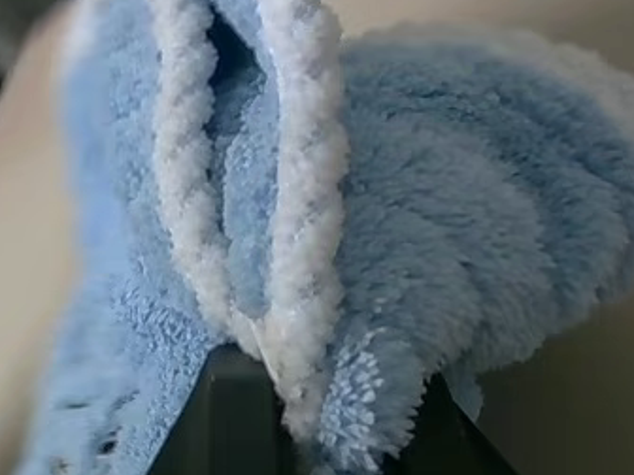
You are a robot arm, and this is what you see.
> At which pixel can you see any edging, and how far away, in cm?
(287, 161), 7.5 centimetres
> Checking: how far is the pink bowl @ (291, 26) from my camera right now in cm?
no pink bowl in this image
